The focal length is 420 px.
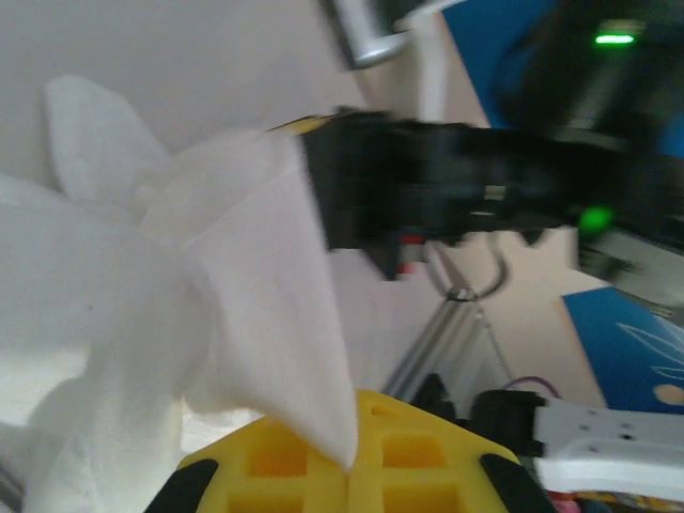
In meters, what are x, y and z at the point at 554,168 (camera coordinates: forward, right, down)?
(0.207, 0.105, -0.044)

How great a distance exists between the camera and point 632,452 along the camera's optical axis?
1.036 ft

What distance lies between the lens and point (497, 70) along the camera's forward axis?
21.74 inches

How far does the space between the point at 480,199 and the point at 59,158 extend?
25.9 cm

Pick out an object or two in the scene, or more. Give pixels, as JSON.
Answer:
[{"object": "shirt", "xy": [160, 299]}]

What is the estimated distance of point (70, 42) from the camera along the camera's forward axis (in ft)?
0.97

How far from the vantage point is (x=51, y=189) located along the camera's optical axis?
10.28 inches

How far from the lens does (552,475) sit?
0.34 m

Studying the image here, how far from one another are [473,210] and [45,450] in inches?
9.57

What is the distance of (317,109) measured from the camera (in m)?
0.50

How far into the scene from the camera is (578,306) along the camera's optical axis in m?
0.62

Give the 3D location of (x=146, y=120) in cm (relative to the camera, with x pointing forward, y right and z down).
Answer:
(32.7, -15.3, -10.6)

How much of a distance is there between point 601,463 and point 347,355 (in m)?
0.23

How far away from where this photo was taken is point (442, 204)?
0.20 metres

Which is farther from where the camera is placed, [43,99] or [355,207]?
[43,99]

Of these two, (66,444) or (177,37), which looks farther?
(177,37)

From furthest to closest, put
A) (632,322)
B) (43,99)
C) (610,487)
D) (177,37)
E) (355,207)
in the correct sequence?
(632,322)
(177,37)
(610,487)
(43,99)
(355,207)

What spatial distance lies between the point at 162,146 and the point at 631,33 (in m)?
0.30
